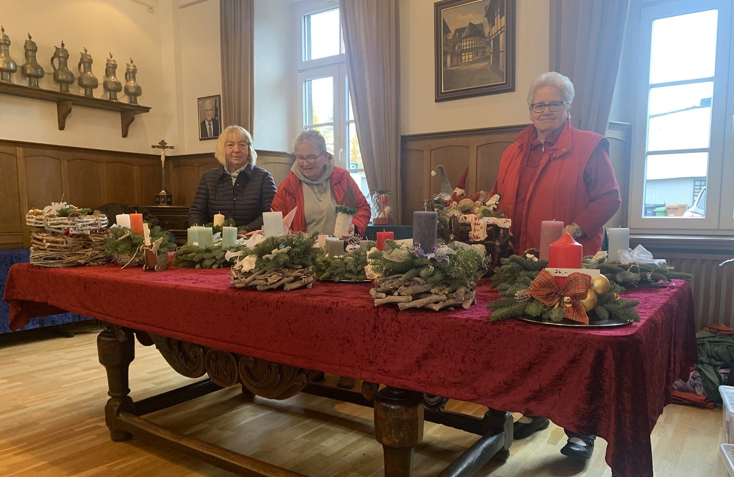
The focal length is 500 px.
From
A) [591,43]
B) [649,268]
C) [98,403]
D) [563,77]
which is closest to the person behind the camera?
[649,268]

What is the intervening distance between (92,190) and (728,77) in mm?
5569

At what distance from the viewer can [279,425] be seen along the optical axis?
7.75 feet

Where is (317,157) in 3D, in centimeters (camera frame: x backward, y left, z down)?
(-254, 25, -42)

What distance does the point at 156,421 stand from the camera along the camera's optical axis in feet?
7.86

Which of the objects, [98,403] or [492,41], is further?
[492,41]

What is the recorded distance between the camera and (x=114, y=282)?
1820 millimetres

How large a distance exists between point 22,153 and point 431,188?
12.5ft

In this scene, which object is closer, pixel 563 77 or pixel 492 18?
pixel 563 77

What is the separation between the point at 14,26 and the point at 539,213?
4.98 meters

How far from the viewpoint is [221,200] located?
9.57ft

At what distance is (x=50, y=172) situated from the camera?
15.8 ft

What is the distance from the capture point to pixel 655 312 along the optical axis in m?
1.12

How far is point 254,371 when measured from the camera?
1.60m

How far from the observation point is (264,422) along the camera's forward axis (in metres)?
2.39

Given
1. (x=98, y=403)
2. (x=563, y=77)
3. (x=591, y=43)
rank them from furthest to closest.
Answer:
(x=591, y=43)
(x=98, y=403)
(x=563, y=77)

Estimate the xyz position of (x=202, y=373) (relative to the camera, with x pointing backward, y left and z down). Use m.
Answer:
(-1.82, 0.60, 0.50)

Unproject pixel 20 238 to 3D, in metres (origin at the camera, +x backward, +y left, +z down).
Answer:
(-4.67, 3.26, 0.00)

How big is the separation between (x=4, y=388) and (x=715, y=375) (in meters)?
3.89

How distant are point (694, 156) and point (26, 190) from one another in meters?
5.56

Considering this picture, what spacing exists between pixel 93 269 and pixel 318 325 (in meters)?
1.29

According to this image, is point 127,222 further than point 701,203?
No

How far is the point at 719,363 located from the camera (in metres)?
2.61
